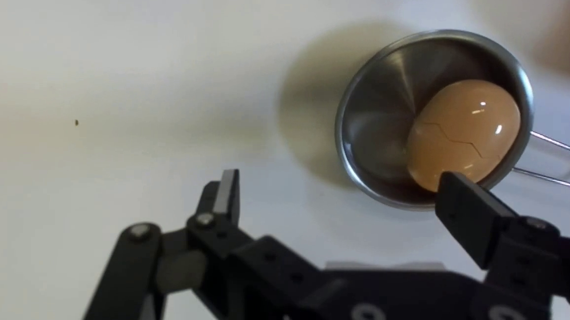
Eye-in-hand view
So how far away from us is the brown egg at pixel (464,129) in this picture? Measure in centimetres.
Somewhere near 17.3 cm.
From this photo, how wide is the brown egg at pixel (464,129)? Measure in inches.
Probably around 2.4 in.
